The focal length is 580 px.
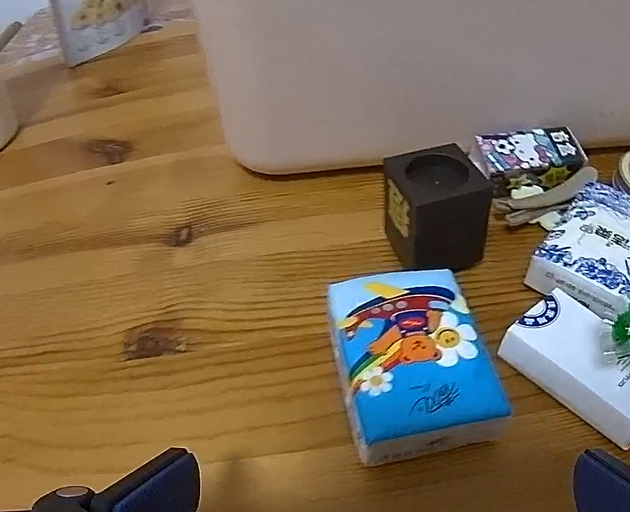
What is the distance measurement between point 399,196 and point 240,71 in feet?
0.323

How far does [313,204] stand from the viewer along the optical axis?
28.0 centimetres

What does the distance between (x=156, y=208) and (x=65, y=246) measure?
0.051m

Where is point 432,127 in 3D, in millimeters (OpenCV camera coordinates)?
(58, -65, 284)

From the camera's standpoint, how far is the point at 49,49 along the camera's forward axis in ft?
1.645

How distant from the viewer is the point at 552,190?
262 millimetres

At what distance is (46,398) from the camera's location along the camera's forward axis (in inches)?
8.31

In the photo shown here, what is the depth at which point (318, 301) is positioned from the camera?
9.20 inches

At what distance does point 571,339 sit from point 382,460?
0.081 meters

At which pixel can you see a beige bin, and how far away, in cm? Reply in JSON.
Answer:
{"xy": [458, 32], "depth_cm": 24.4}

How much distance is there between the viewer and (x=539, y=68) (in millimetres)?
264

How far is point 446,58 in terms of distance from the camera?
254 mm

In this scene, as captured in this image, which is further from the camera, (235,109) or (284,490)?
(235,109)

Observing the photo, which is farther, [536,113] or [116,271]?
[536,113]

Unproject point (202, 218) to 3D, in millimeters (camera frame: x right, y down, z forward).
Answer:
(-55, -19, 280)

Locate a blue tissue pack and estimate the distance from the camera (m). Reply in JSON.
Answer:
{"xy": [416, 363], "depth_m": 0.184}

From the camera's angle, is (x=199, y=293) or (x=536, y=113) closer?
(x=199, y=293)

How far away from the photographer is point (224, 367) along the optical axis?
0.215 meters

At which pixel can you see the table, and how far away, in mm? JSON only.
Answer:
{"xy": [76, 304], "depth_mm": 247}

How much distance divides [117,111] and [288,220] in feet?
0.601
